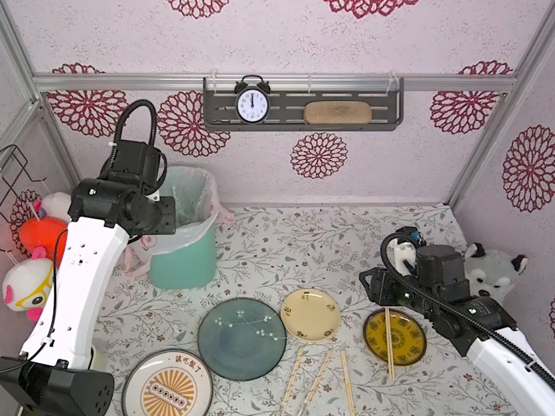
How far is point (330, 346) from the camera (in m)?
0.935
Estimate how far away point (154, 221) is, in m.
0.641
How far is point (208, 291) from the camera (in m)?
1.039
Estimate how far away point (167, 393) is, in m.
0.859
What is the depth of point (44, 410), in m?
0.465
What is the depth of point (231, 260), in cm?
110.8
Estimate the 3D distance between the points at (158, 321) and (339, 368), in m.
0.460
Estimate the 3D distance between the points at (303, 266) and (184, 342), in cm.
38.7
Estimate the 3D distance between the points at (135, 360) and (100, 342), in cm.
10.5
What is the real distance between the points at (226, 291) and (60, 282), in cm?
60.8
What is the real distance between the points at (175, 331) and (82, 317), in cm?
53.2
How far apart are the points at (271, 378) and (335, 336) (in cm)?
19.1
